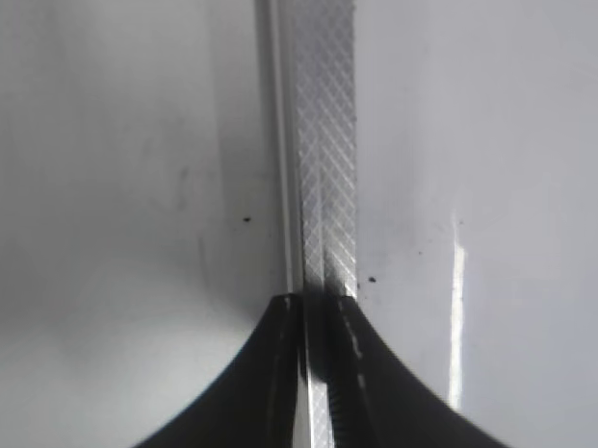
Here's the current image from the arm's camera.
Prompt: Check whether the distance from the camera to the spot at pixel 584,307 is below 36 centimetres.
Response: Yes

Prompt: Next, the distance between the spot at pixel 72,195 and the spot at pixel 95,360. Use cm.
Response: 4.1 centimetres

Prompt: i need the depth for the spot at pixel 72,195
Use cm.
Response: 10.8 centimetres

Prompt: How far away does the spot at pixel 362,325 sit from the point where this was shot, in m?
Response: 0.100 metres

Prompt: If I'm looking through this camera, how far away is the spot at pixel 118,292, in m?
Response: 0.114 metres

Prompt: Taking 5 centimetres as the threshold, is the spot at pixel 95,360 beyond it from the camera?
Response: Yes

